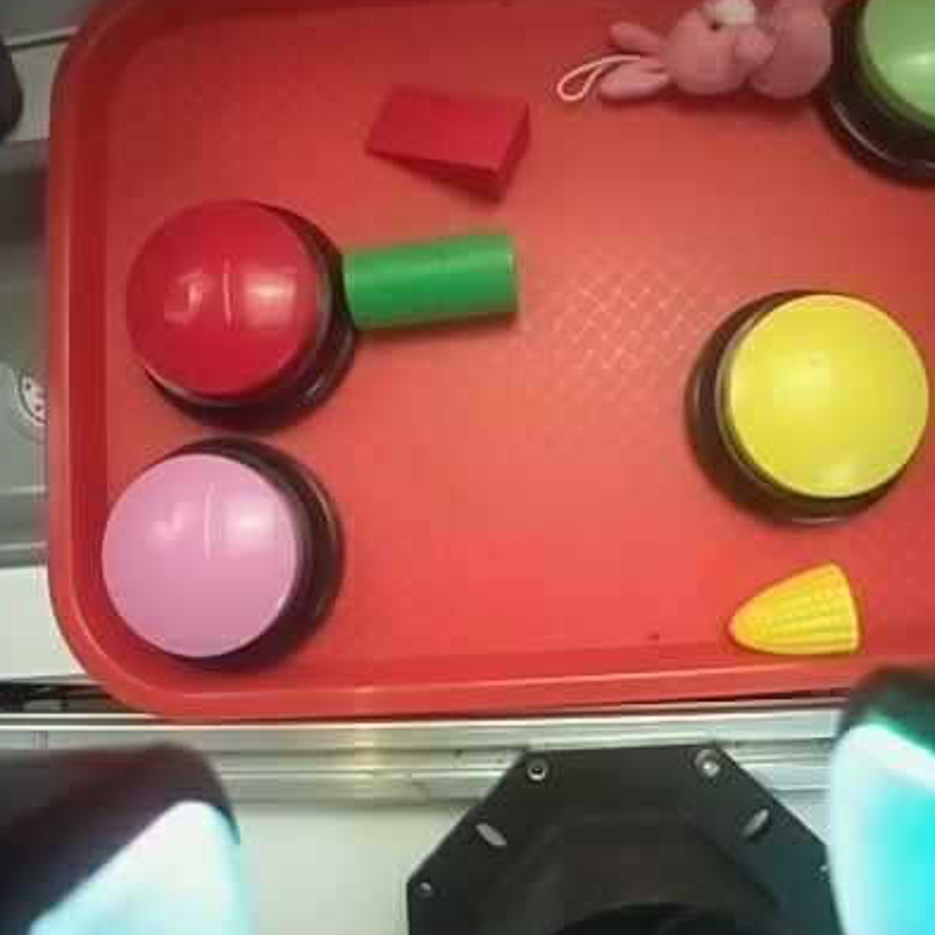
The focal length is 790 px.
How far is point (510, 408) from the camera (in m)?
0.299
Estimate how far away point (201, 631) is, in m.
0.267
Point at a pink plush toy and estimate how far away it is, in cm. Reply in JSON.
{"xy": [710, 44], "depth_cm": 28.0}
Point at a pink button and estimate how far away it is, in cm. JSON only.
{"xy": [203, 555], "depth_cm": 26.7}
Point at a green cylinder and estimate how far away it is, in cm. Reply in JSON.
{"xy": [431, 277], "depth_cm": 27.6}
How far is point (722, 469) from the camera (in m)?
0.288
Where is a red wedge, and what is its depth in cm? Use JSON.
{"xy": [450, 136], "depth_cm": 28.8}
